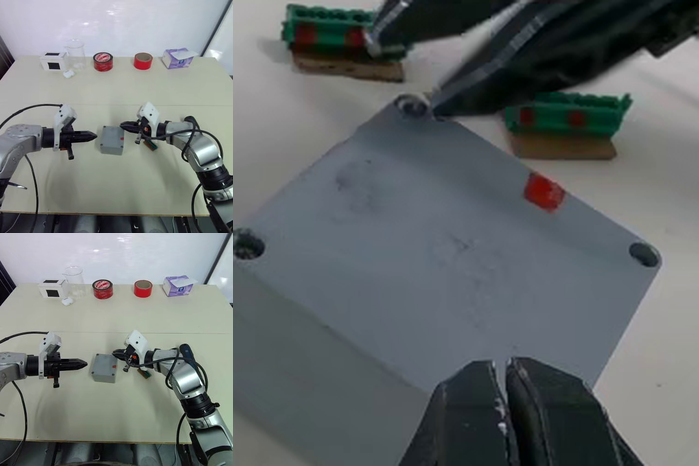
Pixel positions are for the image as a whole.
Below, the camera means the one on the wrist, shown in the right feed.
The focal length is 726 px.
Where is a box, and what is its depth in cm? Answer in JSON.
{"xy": [427, 267], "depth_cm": 13.9}
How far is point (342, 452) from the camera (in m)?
0.151
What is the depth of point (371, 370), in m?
0.127
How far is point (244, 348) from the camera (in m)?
0.143
